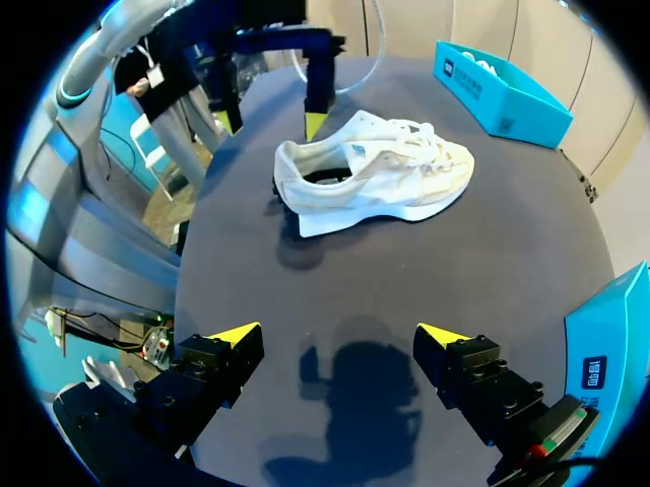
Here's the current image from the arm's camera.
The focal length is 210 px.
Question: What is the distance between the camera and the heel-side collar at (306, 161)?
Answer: Its depth is about 25.6 centimetres.

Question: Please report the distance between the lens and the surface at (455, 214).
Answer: Looks like 28.1 centimetres.

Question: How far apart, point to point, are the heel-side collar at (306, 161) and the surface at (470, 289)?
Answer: They're about 27.0 centimetres apart.

